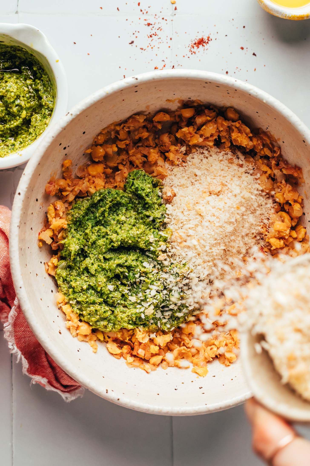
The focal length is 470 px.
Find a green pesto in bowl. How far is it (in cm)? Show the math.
Position in the image: (121, 261)
Edges: (108, 189), (134, 328)
Apparent span = √((134 - 108)² + (328 - 189)²) = 141 px
Physical span ≈ 10.8 cm
Distance from the camera = focal length · physical span / apparent span = 470 · 10.8 / 141 = 36.0 cm
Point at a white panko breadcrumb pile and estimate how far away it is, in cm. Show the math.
Position in the image: (214, 214)
Edges: (205, 297), (217, 149)
Apparent span = √((217 - 205)² + (297 - 149)²) = 148 px
Physical span ≈ 11.5 cm
Distance from the camera = focal length · physical span / apparent span = 470 · 11.5 / 148 = 36.5 cm
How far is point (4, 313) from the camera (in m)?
0.385
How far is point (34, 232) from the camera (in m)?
0.342
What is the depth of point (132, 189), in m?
0.365
